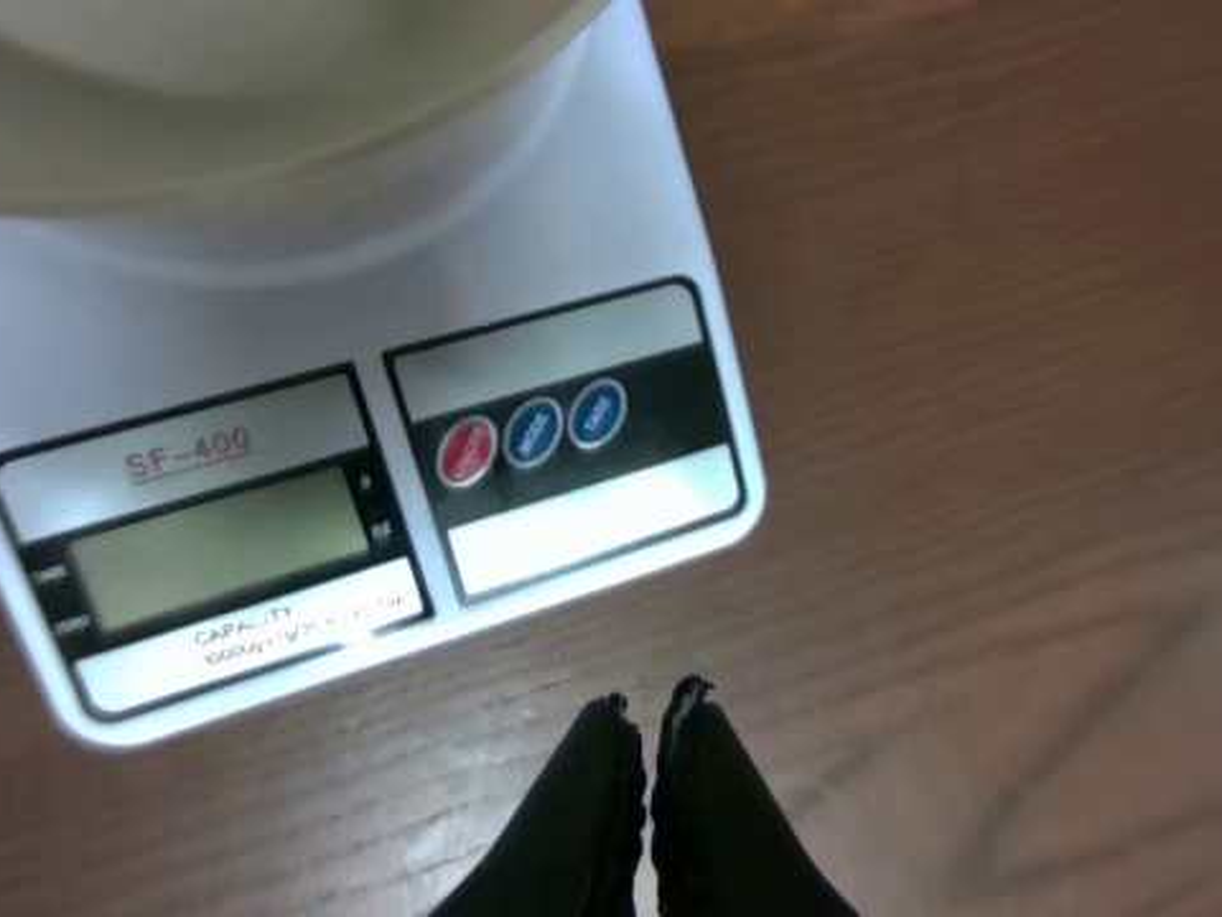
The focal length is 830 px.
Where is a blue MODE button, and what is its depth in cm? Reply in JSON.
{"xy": [596, 411], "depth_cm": 17.9}
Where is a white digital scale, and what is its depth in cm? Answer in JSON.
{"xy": [299, 475], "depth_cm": 16.4}
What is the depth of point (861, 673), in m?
0.21
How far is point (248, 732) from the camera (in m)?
0.18
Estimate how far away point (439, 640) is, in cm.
17.6
